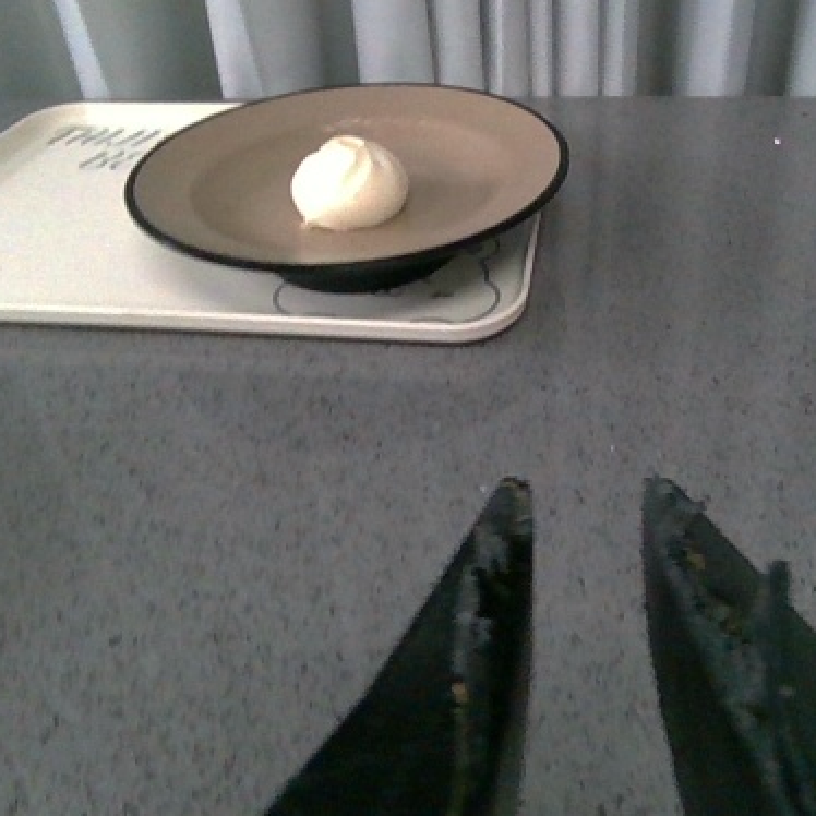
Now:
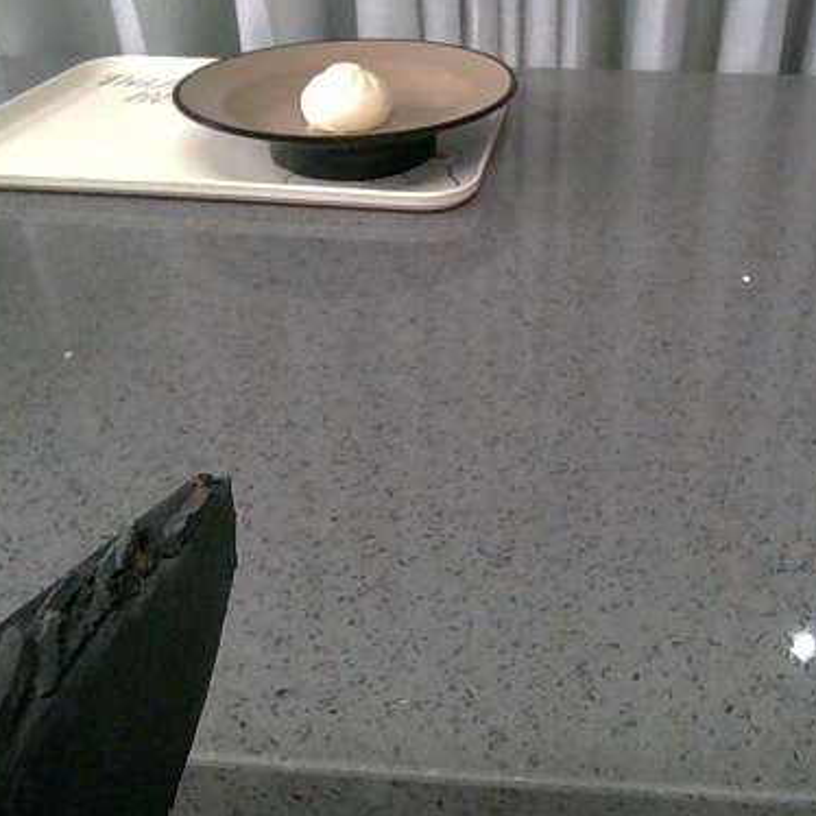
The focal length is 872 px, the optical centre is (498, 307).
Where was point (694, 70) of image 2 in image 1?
[765, 93]
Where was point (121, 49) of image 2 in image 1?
[79, 89]
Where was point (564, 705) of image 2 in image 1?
out of view
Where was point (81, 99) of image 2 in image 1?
[27, 165]
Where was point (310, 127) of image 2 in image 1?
[306, 226]
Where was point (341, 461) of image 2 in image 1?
out of view
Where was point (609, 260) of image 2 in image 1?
[715, 426]
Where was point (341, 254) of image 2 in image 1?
[353, 424]
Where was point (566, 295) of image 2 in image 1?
hidden
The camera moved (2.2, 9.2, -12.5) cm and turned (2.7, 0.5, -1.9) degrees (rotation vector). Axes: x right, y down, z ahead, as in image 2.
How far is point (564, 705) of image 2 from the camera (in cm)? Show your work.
Match in image 1: out of view, so can't triangulate
Depth ≈ 23.8 cm
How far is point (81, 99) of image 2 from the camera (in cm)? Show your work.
Match in image 1: (27, 165)
Lens distortion: small
With the camera's turn undone = (27, 165) rotated by (-2.7, -0.5, 1.9) degrees = (25, 191)
Disparity in y = 191 - 99 = 92 px
Pixels from centre = 191 - 307 = -116 px
Depth = (focal length × move down - pixels from centre × move ahead) / disparity = (872 × 9.2 - (-116) × (-12.5)) / 92 = (8022.4 - 1450) / 92 = 6572.4 / 92 = 71.4 cm
